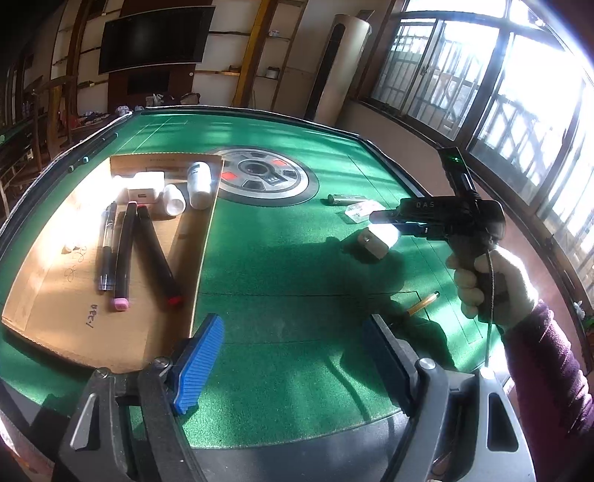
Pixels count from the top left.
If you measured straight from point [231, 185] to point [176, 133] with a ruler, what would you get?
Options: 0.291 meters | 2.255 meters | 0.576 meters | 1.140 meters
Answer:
0.291 meters
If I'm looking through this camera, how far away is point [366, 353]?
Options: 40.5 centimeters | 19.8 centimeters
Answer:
19.8 centimeters
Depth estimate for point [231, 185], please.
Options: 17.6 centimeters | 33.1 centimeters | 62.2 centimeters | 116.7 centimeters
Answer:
33.1 centimeters
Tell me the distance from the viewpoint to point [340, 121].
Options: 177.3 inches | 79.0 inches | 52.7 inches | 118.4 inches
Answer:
79.0 inches
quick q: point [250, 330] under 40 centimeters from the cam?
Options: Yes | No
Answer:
Yes
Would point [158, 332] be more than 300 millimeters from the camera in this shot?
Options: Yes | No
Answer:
No
